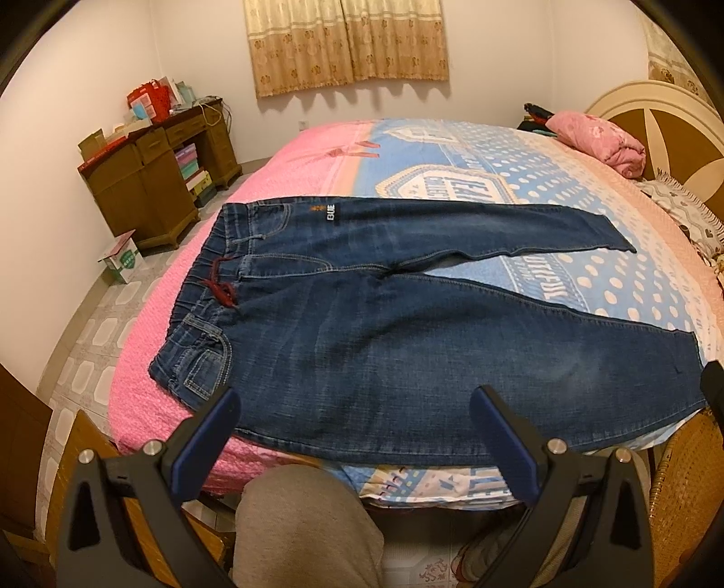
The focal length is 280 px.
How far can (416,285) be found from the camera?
319 millimetres

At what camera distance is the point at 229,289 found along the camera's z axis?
31.7 cm

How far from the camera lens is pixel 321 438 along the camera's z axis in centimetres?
23.3

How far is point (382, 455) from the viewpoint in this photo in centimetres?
22.7

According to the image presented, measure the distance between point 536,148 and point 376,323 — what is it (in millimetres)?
1190

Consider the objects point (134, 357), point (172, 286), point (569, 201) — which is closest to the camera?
point (134, 357)

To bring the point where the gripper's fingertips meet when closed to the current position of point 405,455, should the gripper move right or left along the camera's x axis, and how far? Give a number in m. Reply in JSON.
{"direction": "right", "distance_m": 0.047}

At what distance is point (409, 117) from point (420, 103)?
0.145 m

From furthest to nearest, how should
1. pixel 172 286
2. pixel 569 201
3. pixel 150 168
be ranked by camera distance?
pixel 150 168 → pixel 569 201 → pixel 172 286

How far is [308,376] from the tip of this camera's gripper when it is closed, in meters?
0.135

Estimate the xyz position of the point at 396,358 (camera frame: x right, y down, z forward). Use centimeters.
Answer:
(4.1, 4.8, 26.6)

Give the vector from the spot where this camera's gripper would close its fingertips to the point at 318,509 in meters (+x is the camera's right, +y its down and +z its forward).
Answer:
(-0.029, 0.132, 0.055)

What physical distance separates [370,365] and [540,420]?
188 mm

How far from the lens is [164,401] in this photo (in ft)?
0.870

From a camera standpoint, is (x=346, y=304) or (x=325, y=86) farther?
(x=325, y=86)

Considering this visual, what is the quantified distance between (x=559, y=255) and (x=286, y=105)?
7.021ft

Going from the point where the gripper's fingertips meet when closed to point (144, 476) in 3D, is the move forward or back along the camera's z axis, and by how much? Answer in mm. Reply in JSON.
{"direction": "back", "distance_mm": 82}

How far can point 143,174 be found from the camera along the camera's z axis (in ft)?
3.310

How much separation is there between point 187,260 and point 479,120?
2.221m

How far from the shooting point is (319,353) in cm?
26.5

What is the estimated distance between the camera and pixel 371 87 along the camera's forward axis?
1548 mm

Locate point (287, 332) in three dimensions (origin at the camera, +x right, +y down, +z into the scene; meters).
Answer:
(-0.070, 0.024, 0.287)

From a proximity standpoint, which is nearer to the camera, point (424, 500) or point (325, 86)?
point (424, 500)

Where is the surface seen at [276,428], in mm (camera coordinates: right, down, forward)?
(-72, 110, 233)

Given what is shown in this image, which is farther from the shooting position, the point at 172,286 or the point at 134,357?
the point at 172,286

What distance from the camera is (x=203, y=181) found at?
165.8 cm

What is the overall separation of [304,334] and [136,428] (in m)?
0.265
